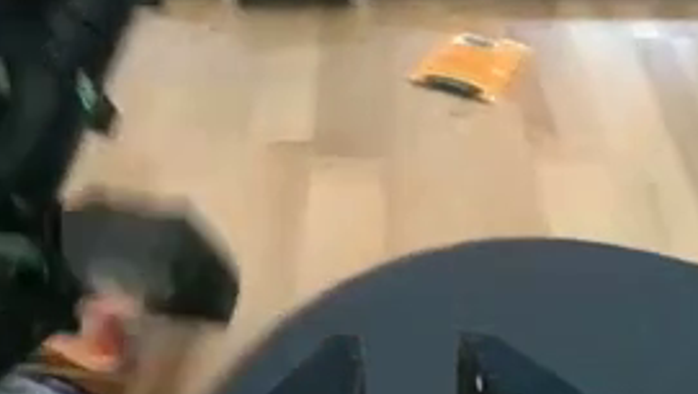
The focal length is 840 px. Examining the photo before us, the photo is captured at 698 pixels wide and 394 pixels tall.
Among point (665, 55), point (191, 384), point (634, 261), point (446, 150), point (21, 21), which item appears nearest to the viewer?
point (21, 21)

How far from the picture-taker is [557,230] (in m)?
0.489

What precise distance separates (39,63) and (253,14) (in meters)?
0.436

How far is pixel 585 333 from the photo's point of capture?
431 millimetres

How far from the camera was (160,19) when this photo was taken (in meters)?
0.666

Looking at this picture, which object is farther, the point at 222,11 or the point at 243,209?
the point at 222,11

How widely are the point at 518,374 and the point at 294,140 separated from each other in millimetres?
467

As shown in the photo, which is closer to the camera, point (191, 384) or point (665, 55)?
point (191, 384)

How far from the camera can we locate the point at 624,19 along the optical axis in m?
0.658

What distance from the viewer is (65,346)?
0.370m

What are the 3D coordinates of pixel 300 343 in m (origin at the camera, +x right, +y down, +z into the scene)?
(-0.026, 0.076, 0.429)

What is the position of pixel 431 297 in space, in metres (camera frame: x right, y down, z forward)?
(0.044, 0.055, 0.450)

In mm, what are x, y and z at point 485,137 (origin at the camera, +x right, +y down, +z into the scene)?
(89, -39, 552)

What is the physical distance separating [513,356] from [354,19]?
588mm

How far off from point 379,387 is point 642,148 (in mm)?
253

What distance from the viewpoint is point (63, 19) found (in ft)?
0.852

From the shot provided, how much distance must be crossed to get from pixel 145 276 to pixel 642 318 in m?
0.295

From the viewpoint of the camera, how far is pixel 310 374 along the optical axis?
9.1cm

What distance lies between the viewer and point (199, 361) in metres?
0.422

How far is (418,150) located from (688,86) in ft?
0.680

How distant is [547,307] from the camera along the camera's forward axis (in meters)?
0.443

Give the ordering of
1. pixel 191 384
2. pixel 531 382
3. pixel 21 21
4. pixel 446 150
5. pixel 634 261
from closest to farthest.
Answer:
pixel 531 382 → pixel 21 21 → pixel 191 384 → pixel 634 261 → pixel 446 150
